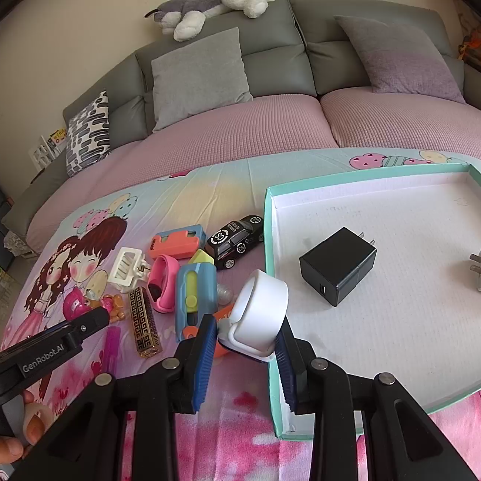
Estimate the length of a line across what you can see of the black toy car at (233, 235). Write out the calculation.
Physical size ~ 3.5 cm
Edges: (225, 225), (246, 252)
Size in pixels = sqrt((246 - 225)**2 + (252 - 225)**2) = 34 px
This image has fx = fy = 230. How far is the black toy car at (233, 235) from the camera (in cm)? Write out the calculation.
Distance from the camera = focal length * physical size / size in pixels = 230 * 3.5 / 34 = 23.7 cm
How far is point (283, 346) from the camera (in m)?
0.091
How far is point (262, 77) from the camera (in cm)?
64.9
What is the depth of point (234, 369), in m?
0.165
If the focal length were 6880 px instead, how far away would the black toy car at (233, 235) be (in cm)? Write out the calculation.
Distance from the camera = focal length * physical size / size in pixels = 6880 * 3.5 / 34 = 708.2 cm
